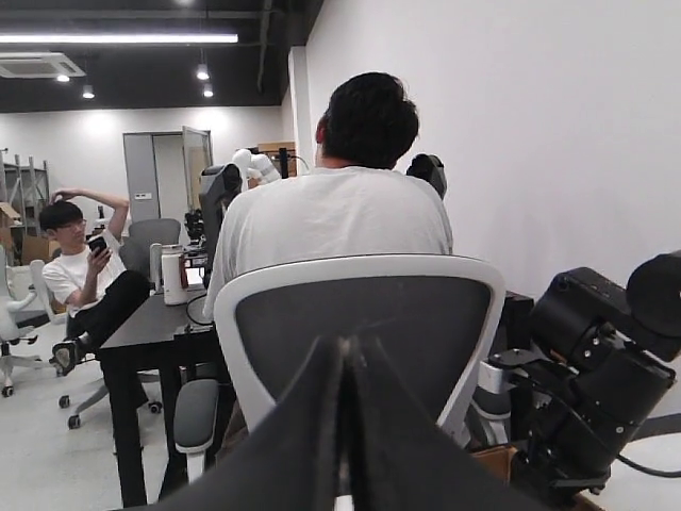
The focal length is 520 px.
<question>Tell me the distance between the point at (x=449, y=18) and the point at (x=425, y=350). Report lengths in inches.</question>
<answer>57.7 in</answer>
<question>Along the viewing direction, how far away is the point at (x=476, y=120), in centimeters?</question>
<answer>176.7 cm</answer>
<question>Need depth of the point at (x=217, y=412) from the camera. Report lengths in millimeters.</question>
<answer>1064 mm</answer>
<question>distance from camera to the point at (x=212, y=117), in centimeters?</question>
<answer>600.9 cm</answer>
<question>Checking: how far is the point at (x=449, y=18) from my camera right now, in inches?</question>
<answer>75.8 in</answer>
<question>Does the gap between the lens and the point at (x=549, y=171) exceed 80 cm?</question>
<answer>Yes</answer>
